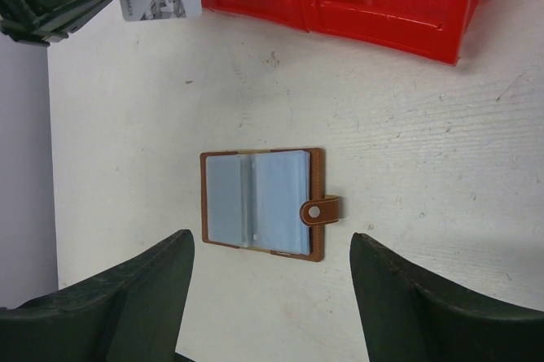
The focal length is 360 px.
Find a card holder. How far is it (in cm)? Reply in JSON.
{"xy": [269, 209], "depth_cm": 34.8}
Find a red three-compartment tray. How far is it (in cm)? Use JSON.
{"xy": [415, 26], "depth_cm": 22.6}
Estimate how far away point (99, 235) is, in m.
0.570
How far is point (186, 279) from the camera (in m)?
0.136
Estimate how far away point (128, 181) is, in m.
0.512
